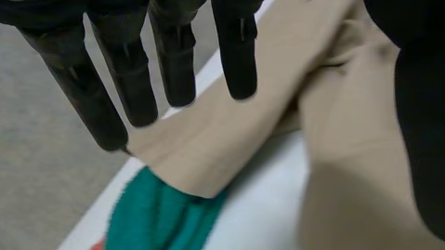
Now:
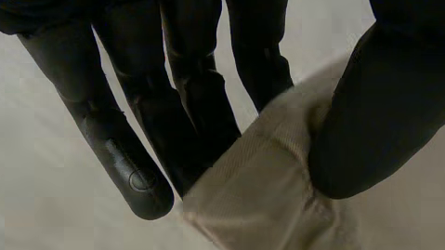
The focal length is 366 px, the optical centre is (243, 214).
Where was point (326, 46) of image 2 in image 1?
out of view
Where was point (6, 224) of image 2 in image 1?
out of view
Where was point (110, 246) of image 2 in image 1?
out of view
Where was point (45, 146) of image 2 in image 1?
out of view
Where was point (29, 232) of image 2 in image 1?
out of view
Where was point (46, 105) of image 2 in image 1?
out of view
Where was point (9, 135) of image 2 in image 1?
out of view
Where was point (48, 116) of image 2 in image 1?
out of view
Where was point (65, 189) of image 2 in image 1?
out of view
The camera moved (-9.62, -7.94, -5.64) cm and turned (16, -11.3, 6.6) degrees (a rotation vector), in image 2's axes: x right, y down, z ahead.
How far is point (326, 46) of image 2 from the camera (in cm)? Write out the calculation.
In image 1: out of view, so can't triangulate
Depth ~ 78.9 cm
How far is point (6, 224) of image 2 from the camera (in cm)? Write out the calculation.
In image 1: out of view, so can't triangulate
Depth ~ 61.5 cm
